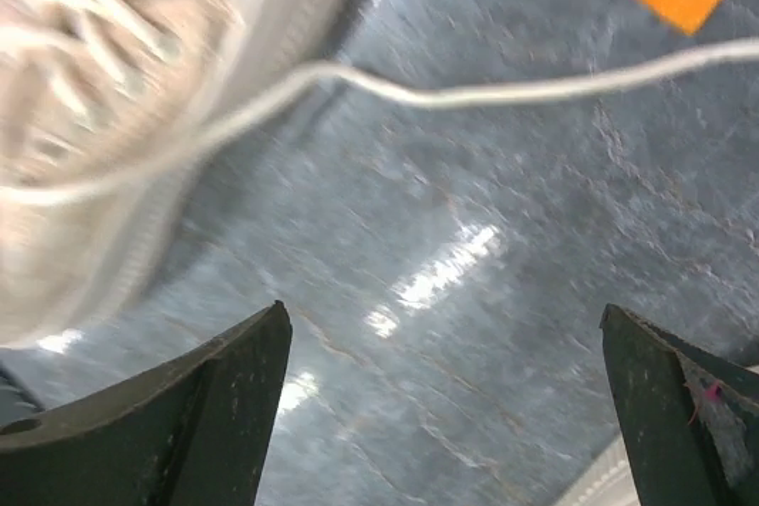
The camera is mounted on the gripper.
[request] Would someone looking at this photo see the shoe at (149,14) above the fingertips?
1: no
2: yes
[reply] 2
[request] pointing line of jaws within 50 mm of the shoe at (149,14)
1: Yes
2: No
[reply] 2
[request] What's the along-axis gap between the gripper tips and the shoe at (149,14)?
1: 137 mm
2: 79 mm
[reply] 2
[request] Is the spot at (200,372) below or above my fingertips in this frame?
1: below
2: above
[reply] 1
